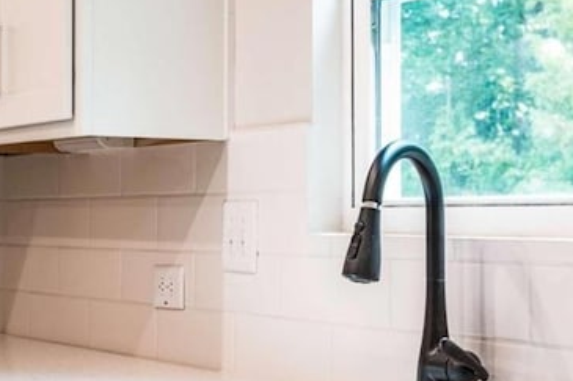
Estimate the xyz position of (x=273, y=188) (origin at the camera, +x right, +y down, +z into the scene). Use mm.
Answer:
(-22, -3, 2223)

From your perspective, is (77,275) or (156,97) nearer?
(156,97)

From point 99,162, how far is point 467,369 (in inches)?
52.4

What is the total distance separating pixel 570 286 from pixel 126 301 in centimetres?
126

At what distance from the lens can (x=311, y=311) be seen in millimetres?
2117

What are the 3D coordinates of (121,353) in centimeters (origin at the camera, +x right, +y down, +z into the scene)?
(-35, 35, 266)

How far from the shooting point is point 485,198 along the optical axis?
1.93 metres

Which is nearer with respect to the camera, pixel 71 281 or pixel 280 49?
pixel 280 49

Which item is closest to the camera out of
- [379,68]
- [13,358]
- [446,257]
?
[446,257]

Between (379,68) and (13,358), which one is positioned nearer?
(379,68)

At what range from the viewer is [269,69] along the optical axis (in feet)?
7.39

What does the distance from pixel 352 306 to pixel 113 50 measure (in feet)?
2.09

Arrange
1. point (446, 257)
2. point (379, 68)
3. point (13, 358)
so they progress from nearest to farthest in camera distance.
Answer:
point (446, 257), point (379, 68), point (13, 358)

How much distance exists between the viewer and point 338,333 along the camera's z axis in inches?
80.7

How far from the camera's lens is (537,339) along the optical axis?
168cm

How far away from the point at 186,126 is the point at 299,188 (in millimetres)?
275

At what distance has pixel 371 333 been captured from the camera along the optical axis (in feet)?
6.49

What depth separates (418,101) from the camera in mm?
2107

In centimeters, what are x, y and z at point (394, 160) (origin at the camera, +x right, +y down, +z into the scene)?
(15, -4, 167)

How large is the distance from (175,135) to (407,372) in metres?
0.67

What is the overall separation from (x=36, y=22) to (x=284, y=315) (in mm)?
708

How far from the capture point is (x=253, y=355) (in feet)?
7.45

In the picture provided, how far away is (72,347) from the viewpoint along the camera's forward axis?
2.81 metres
